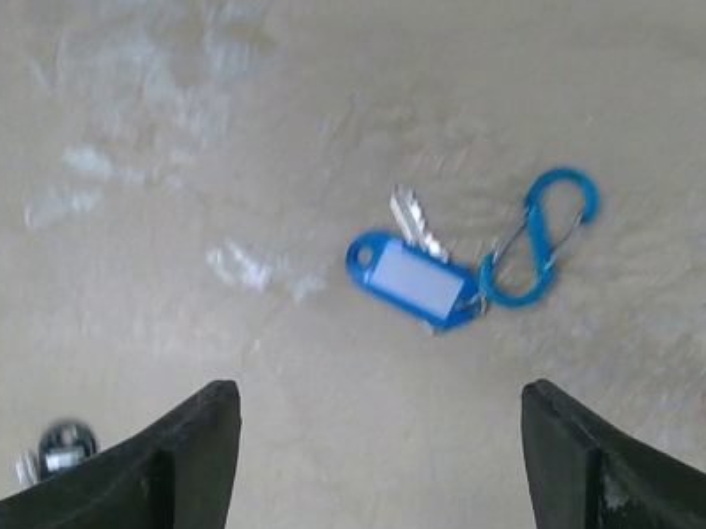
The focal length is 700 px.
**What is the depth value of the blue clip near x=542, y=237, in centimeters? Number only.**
23.3

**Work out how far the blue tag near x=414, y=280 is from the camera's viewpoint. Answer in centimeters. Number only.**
24.1

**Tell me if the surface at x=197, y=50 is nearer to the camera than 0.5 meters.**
Yes

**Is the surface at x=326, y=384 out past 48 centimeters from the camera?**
No

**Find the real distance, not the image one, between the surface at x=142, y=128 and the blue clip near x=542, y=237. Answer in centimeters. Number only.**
15.1

